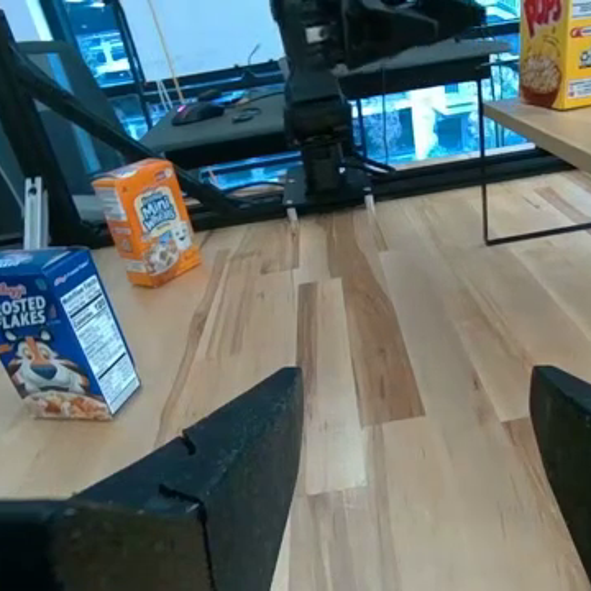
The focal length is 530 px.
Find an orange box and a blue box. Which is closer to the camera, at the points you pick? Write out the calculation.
Orange box: pixel (138, 189), depth ≈ 55.4 cm
Blue box: pixel (36, 296), depth ≈ 34.4 cm
Depths: 34.4 < 55.4
Answer: blue box
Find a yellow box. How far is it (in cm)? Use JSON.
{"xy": [565, 25], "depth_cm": 39.4}
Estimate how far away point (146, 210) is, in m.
0.565
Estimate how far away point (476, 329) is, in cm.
43.4
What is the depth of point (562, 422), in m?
0.090
